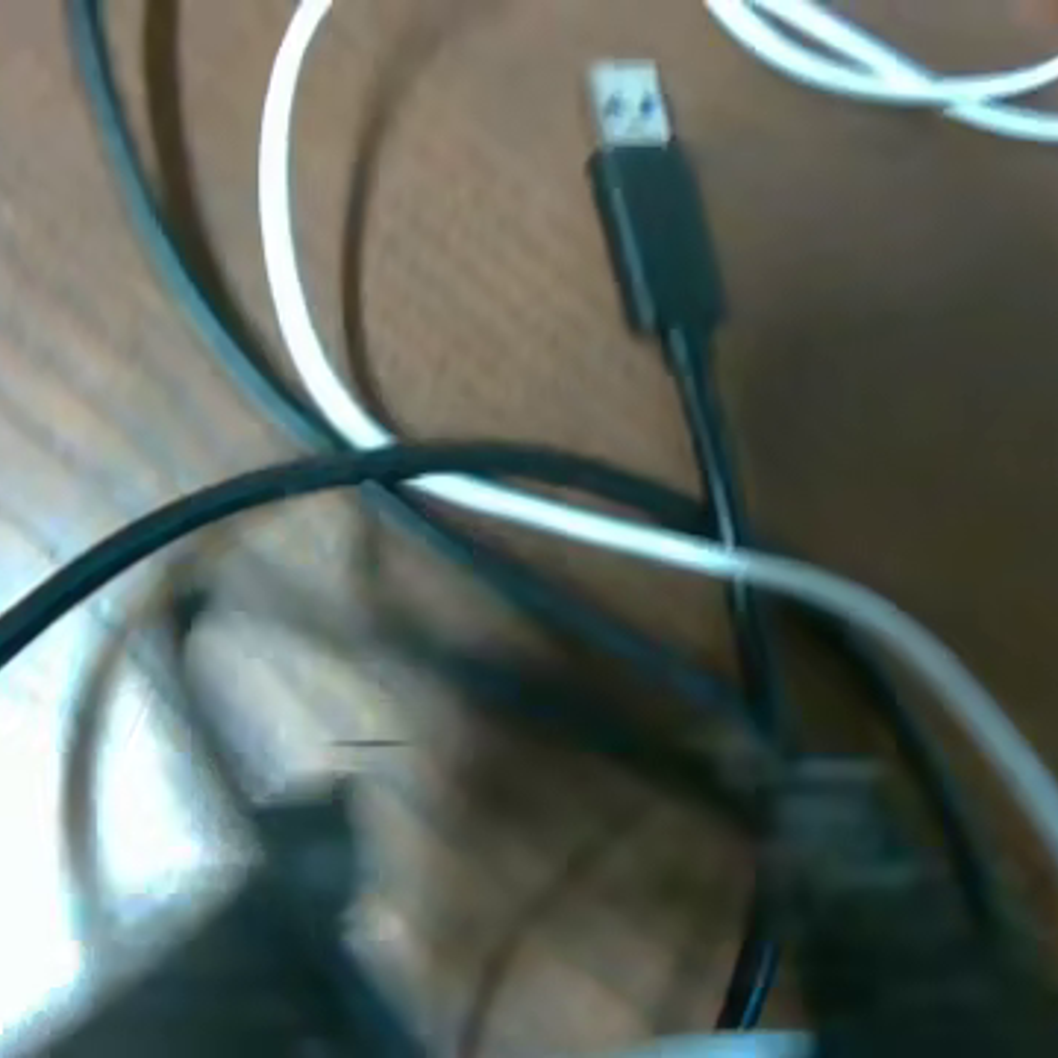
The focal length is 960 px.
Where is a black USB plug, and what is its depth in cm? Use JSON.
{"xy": [648, 201], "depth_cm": 14.5}
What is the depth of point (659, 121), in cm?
15.0
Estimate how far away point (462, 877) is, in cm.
13.8
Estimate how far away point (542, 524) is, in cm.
14.3
